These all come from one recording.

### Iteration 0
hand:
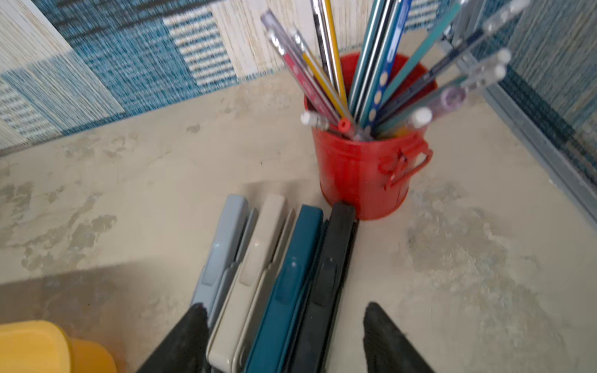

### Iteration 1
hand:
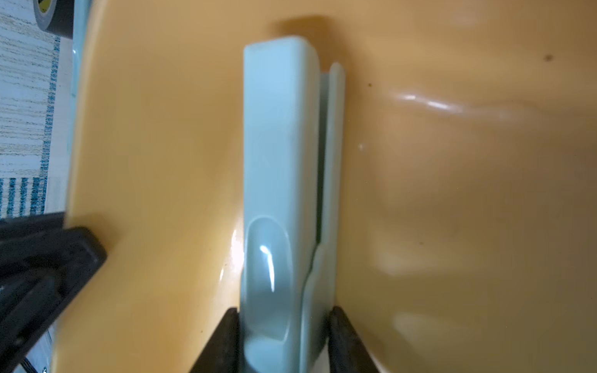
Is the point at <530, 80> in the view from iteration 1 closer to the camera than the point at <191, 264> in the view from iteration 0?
yes
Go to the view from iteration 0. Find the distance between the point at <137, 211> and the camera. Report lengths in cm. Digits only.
32
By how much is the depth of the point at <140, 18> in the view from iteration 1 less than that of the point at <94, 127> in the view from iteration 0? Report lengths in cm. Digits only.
37
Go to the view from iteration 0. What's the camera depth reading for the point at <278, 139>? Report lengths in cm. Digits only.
34
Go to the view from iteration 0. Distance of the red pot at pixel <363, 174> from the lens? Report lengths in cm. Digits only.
20
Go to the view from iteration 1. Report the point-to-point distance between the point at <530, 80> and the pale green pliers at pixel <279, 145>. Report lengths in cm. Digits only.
6
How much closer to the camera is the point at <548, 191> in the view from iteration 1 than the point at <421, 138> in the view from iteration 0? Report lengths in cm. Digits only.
12
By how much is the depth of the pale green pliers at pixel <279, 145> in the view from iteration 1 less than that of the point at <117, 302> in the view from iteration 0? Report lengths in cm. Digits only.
20
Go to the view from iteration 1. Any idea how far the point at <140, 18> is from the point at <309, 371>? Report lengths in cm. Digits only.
11
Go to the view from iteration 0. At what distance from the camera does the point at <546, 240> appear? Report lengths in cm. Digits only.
23
